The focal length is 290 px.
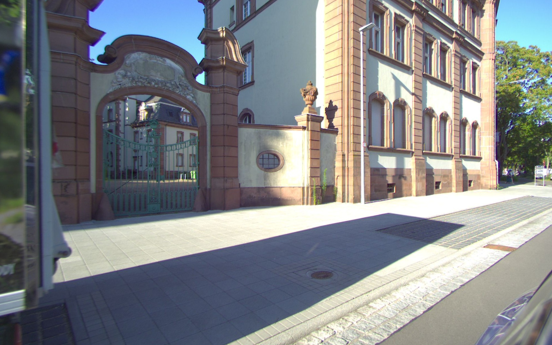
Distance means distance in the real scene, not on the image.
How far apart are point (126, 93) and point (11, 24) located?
8324mm

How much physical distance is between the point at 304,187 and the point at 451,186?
40.9ft

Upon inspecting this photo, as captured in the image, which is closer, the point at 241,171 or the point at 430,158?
the point at 241,171

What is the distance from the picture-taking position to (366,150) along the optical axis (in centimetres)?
1305

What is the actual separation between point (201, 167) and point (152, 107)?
50553 mm

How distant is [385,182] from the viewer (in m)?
14.2

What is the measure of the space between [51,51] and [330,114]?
11.9m

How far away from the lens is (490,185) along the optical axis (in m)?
22.2

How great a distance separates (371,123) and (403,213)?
17.1 feet

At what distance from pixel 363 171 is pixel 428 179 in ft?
22.8

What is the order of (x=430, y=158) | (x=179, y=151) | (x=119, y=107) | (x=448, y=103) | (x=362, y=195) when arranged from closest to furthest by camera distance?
(x=179, y=151) → (x=362, y=195) → (x=430, y=158) → (x=448, y=103) → (x=119, y=107)

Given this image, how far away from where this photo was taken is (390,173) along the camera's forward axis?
1447cm

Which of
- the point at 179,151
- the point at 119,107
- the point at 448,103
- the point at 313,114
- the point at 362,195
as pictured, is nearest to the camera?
the point at 179,151

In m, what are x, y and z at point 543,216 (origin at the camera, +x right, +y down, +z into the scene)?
(8.82, 1.39, 9.78)

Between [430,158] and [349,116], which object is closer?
[349,116]

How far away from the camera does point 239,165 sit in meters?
10.7

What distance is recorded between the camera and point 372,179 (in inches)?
534

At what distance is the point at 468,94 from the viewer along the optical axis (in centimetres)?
2062

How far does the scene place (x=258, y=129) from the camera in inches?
432

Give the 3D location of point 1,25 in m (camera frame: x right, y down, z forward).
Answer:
(-1.36, -0.70, 1.42)

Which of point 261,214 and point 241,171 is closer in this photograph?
point 261,214

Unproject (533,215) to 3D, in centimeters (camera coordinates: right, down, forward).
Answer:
(852, 137, 981)

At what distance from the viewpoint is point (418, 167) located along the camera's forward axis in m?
15.7
